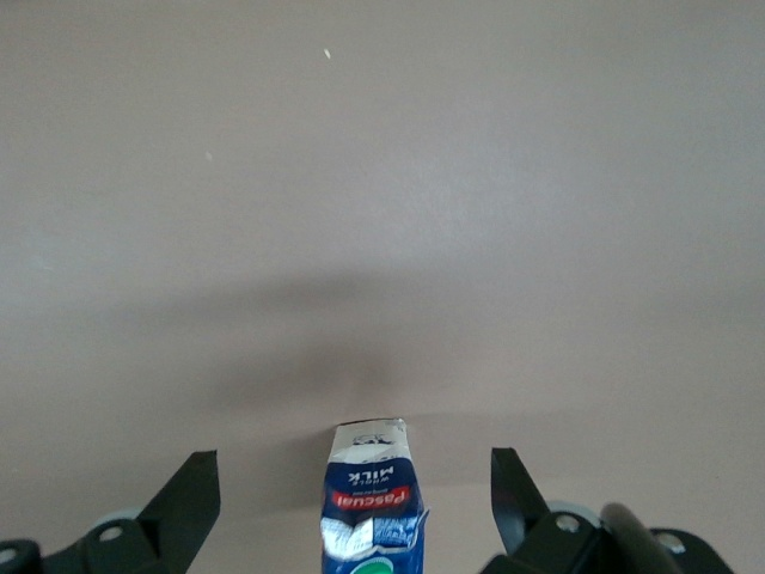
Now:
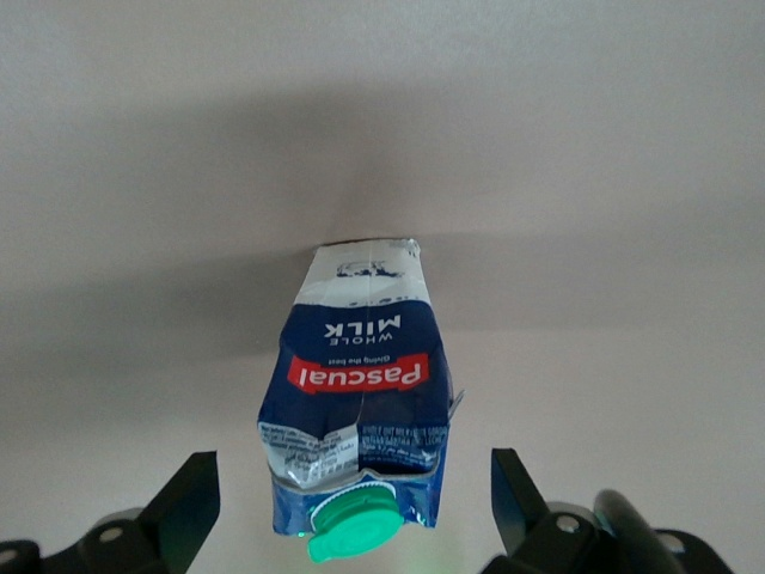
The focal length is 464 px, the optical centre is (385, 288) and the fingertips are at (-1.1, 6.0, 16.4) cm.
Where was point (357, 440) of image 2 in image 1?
[372, 528]
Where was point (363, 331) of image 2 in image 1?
[372, 476]
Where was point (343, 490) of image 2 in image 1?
[363, 563]
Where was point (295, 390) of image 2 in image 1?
[336, 507]
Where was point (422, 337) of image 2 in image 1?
[406, 477]
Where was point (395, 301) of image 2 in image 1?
[389, 459]
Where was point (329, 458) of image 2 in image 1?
[357, 538]
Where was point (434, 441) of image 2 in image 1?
[412, 526]
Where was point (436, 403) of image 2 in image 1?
[412, 509]
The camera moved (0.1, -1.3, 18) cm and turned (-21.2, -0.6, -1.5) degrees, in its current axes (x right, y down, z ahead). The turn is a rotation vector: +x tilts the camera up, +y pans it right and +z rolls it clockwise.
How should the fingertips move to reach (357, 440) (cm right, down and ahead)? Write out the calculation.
Same point in image 1: (372, 528)
Lens distortion: small
Corrected for the turn = (372, 528) rotated by (21.2, 0.6, 1.5) degrees = (375, 338)
Shift in y = 338 - 440 = -102 px
Pixels from centre = 338 - 288 = 50 px
Depth = (focal length · move down - pixels from centre · move ahead) / shift = (464 · (-1.3) - 50 · 18) / (-102) = (-603.2 - 900) / (-102) = -1503.2 / (-102) = 14.7 cm
Right of the camera = (x - centre x) · depth / focal length = (357 - 385) · 14.7 / 464 = -0.9 cm
Down from the camera = (y - centre y) · depth / focal length = (440 - 288) · 14.7 / 464 = 4.8 cm
From the fingertips = (right, down, depth) - fingertips = (-0.9, 4.8, 14.7) - (-1.1, 6.0, 16.4) = (0.2, -1.2, -1.7) cm
Would the fingertips close on that exact spot? maybe
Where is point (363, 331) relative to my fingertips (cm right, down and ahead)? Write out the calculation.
Same point in image 1: (372, 476)
Lens distortion: small
Corrected for the turn = (372, 476) rotated by (21.2, 0.6, 1.5) degrees = (375, 295)
Shift in y = 295 - 331 = -36 px
Pixels from centre = 295 - 288 = 7 px
Depth = (focal length · move down - pixels from centre · move ahead) / shift = (464 · (-1.3) - 7 · 18) / (-36) = (-603.2 - 126) / (-36) = -729.2 / (-36) = 20.3 cm
Right of the camera = (x - centre x) · depth / focal length = (363 - 385) · 20.3 / 464 = -1.0 cm
Down from the camera = (y - centre y) · depth / focal length = (331 - 288) · 20.3 / 464 = 1.9 cm
From the fingertips = (right, down, depth) - fingertips = (-1.0, 1.9, 20.3) - (-1.1, 6.0, 16.4) = (0.1, -4.1, 3.9) cm
Would the fingertips close on that exact spot? no
